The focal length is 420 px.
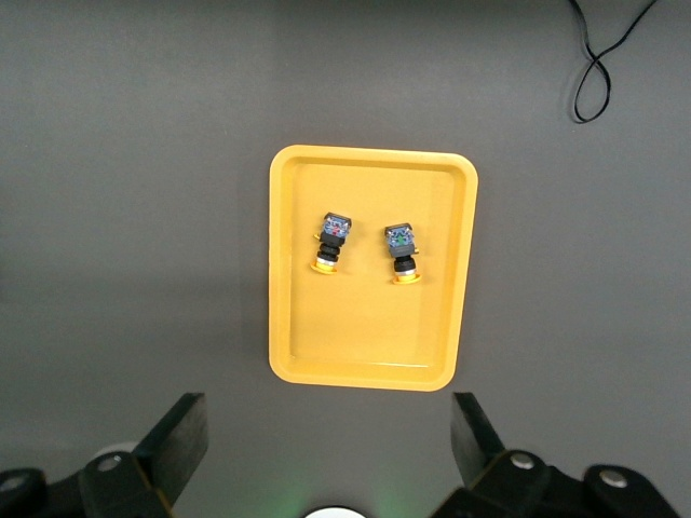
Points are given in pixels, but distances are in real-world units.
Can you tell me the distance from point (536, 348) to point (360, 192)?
340 millimetres

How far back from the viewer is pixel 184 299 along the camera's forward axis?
611 mm

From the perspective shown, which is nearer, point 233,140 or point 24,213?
point 233,140

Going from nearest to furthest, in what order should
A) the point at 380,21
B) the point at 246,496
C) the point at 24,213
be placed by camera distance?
1. the point at 380,21
2. the point at 24,213
3. the point at 246,496

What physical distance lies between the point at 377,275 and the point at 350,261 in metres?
0.04

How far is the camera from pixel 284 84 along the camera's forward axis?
53.4 cm

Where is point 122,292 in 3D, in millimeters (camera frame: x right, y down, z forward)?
(-333, 48, 612)

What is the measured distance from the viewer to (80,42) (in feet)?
1.75

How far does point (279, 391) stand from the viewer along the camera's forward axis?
0.64 meters

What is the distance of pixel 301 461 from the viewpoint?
66.9cm

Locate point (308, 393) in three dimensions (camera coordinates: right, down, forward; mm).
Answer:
(-62, 203, 639)

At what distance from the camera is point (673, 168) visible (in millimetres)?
537

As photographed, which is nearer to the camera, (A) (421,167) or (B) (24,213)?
(A) (421,167)

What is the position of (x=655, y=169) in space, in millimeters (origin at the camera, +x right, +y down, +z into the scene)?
(400, -118, 538)

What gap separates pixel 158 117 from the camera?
55.1 centimetres

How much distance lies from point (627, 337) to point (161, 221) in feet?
2.24

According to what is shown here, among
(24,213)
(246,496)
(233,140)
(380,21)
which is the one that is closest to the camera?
(380,21)

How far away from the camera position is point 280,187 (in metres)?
0.54

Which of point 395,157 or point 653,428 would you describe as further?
point 653,428

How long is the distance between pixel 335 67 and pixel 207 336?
41.8cm

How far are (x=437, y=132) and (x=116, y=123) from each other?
0.43 metres

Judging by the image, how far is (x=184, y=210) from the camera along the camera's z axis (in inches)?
22.82

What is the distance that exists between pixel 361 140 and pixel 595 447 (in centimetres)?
58.4
